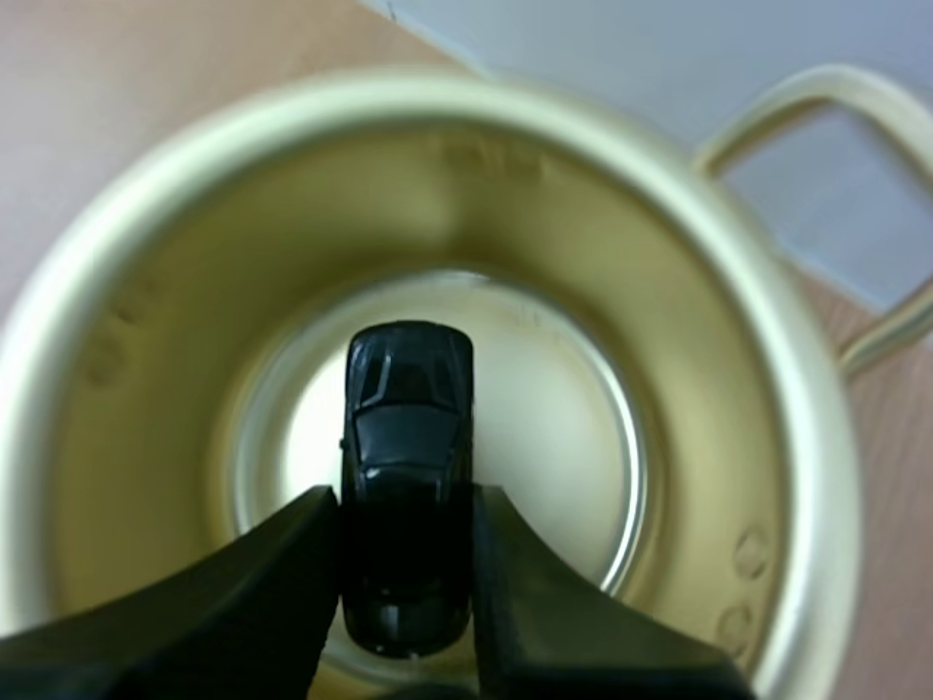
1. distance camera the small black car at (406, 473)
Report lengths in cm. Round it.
approximately 11 centimeters
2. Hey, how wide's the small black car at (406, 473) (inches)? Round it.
approximately 1 inch
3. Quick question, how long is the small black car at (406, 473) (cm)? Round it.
approximately 7 centimeters
